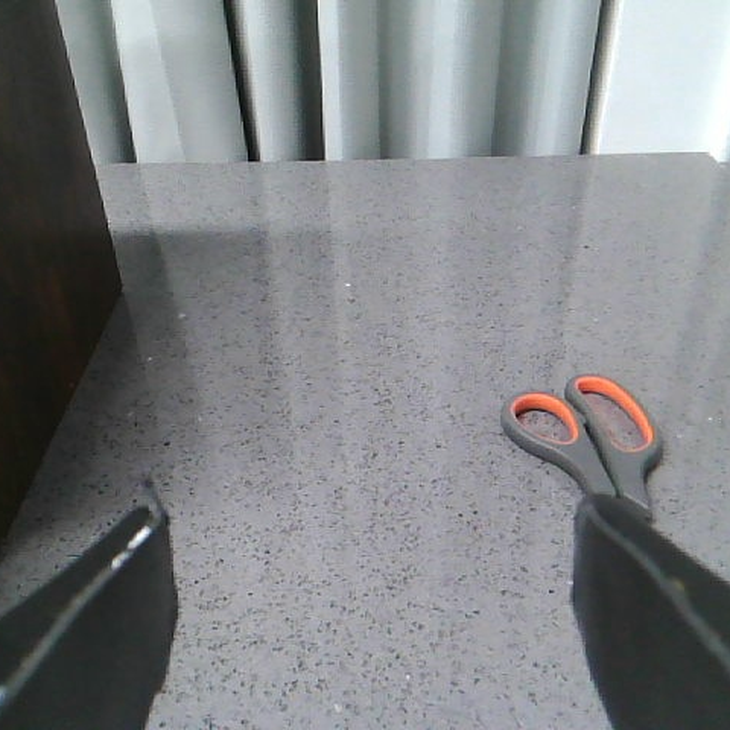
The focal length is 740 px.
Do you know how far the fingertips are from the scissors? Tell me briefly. Estimated at 28.1 centimeters.
